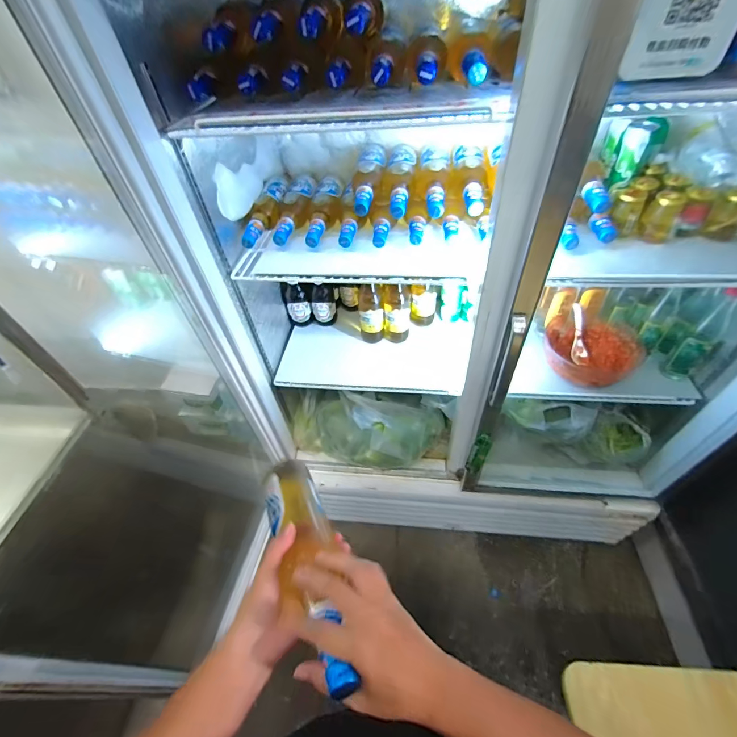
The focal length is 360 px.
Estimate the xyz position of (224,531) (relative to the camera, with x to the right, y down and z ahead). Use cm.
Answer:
(-59.8, 67.6, 149.5)

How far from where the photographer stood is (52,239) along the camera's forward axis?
0.922 meters

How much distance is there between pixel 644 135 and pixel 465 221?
342 millimetres

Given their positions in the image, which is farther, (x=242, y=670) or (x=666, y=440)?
(x=666, y=440)

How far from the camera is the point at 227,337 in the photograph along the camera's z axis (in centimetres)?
78.1

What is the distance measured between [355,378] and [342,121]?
609 mm

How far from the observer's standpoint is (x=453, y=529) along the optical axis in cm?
134.4

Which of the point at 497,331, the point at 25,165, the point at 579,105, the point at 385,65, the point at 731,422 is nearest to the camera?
the point at 579,105

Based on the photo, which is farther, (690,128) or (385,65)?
(690,128)

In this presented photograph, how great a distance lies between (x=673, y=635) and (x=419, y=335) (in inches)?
47.70

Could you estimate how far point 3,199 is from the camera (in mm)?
881

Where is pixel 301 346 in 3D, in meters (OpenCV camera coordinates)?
(-0.201, -0.066, 1.082)

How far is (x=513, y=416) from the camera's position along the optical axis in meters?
1.004

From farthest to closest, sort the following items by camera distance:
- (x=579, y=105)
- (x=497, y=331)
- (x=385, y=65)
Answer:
(x=497, y=331) → (x=385, y=65) → (x=579, y=105)

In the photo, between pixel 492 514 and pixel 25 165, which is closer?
pixel 25 165

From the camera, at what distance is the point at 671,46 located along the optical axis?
1.142 feet

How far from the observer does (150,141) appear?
526 mm

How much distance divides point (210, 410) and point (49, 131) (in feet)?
3.381

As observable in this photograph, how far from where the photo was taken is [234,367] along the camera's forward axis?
2.675 feet

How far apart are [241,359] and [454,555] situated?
107.2cm

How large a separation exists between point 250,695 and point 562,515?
3.714 feet

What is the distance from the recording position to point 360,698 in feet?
0.997

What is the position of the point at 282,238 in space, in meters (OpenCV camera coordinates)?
(-0.185, -0.279, 0.772)
